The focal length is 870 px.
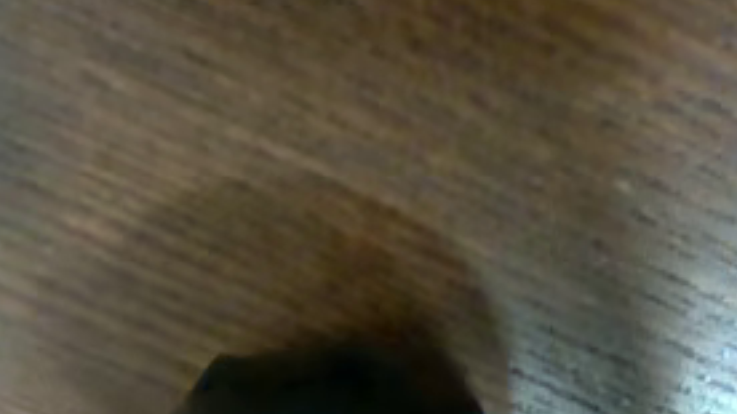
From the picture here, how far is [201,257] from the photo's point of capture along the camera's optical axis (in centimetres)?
10.1

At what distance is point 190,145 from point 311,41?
0.02m

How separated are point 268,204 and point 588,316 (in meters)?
0.04

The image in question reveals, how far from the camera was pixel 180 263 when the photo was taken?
3.99 inches

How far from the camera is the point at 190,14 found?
0.09 metres

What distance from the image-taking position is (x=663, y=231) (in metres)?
0.09

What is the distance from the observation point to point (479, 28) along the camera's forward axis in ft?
0.29

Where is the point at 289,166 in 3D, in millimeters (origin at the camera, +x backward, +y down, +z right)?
(-96, -4, -9)

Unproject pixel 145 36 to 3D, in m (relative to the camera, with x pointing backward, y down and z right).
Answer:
(-0.092, -0.017, -0.023)

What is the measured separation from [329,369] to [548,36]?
0.151ft

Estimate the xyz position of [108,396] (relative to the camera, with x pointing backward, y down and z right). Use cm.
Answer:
(-11.0, 2.4, -3.4)

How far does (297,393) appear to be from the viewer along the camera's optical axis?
0.315 ft

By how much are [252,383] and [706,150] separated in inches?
2.22

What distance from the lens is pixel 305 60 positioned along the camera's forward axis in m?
0.09

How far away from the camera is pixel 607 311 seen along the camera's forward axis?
98mm

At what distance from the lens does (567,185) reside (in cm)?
9.3
